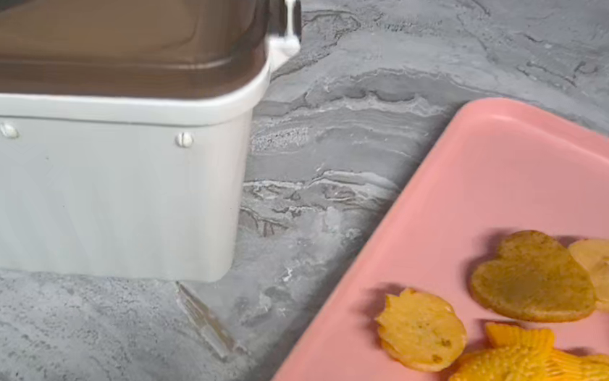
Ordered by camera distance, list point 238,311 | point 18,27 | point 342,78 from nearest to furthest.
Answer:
point 18,27, point 238,311, point 342,78

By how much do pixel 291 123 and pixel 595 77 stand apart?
23.1 centimetres

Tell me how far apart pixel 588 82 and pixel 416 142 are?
5.87 inches

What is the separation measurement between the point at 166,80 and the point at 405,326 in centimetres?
16.6

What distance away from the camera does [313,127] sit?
35.1cm

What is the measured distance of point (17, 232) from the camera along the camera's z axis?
8.29 inches

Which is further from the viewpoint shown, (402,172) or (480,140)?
(480,140)

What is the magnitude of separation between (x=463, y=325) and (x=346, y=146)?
0.443ft

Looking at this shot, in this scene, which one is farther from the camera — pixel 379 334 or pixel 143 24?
pixel 379 334

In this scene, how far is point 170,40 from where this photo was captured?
0.14 m

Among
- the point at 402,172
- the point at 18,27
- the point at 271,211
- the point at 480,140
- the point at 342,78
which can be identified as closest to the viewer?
the point at 18,27

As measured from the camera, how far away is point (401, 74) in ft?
1.31

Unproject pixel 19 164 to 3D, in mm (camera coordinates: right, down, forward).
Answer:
(-111, -10, 173)

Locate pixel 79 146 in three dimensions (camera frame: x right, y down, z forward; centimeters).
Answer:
(-8.1, -1.5, 16.5)

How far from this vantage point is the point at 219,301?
25.5cm

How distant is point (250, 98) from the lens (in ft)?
0.52

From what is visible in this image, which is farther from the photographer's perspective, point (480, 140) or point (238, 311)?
point (480, 140)

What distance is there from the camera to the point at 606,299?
277 mm

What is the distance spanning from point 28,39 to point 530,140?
322 millimetres

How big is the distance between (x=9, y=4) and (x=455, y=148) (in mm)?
286

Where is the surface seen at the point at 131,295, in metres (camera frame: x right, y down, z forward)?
(-0.095, 0.053, 0.249)

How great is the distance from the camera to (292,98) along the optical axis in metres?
0.37

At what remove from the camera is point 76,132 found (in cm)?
15.9
